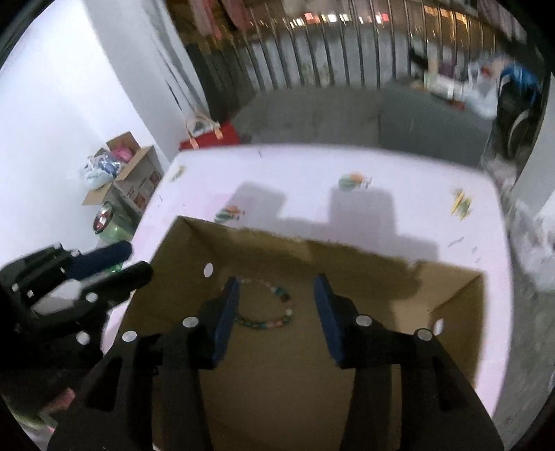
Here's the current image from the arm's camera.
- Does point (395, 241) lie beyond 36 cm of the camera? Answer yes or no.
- no
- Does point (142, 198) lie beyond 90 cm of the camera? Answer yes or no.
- yes
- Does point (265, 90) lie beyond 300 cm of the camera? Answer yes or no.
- no
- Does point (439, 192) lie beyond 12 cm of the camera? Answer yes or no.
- yes
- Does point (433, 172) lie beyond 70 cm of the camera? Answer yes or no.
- no
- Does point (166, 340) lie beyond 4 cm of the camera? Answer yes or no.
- yes
